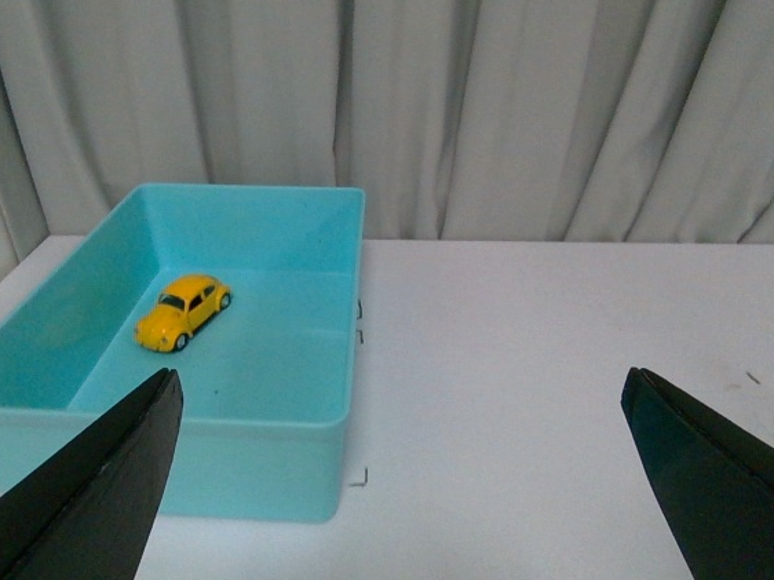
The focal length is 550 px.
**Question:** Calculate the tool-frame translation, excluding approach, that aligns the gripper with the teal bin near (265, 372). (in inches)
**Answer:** left by 3.0 inches, down by 9.8 inches

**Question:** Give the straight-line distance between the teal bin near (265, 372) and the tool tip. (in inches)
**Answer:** roughly 15.0 inches

